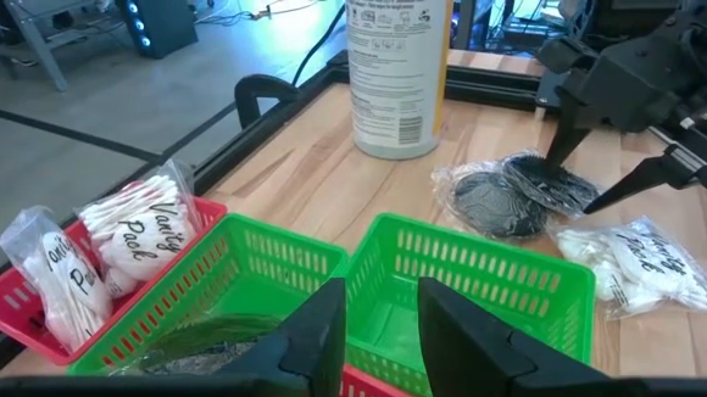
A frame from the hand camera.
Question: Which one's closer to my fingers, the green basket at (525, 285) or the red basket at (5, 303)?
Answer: green basket

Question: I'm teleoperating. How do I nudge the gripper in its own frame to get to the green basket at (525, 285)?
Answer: right 0.114 m, down 0.082 m and forward 0.153 m

